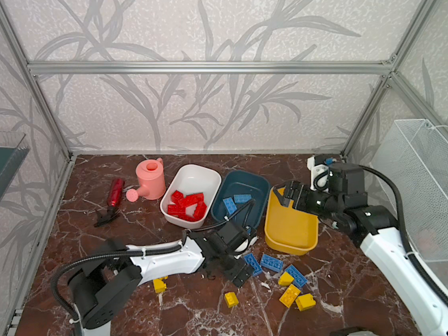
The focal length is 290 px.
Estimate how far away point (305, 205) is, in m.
0.698
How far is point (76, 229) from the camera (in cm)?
100.4
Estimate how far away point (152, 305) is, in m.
0.843
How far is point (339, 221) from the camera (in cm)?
57.4
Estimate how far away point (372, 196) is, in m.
1.117
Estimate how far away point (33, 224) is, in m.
1.030
